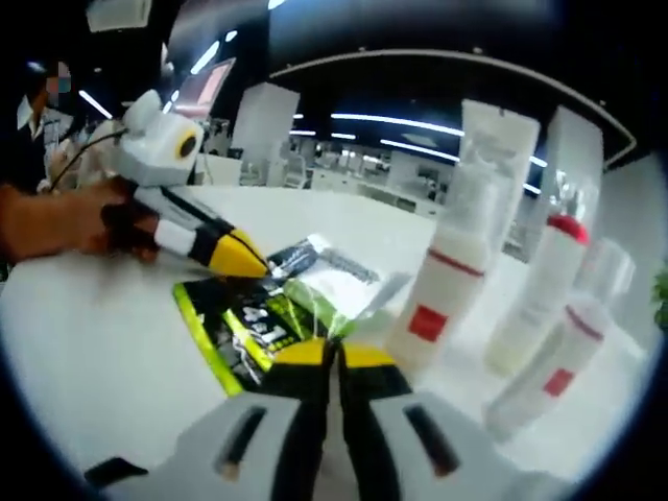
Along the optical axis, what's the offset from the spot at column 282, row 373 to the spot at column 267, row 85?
Roughly 353.9 centimetres farther from the camera.
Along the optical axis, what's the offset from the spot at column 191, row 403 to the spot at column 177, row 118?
Roughly 5.0 centimetres farther from the camera.
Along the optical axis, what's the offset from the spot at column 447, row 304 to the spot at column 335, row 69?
Roughly 291.3 centimetres farther from the camera.
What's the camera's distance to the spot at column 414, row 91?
I'd say 297.7 centimetres.
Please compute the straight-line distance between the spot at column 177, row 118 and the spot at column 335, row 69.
421.8 centimetres
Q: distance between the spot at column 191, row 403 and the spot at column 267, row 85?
That's roughly 519.8 centimetres.
